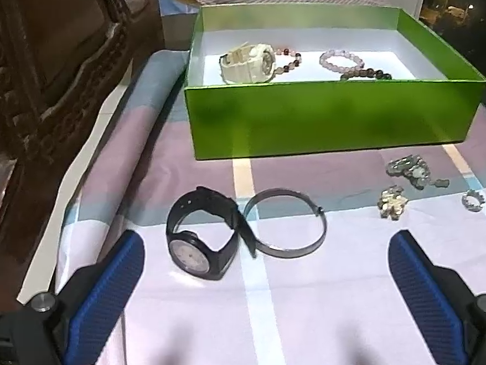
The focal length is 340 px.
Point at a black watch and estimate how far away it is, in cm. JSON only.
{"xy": [189, 252], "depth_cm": 19.6}
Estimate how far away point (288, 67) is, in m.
0.41
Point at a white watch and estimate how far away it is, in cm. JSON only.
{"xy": [247, 64], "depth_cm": 36.1}
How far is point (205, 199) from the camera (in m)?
0.24
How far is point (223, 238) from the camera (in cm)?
23.0
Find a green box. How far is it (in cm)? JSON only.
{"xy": [321, 114], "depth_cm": 27.2}
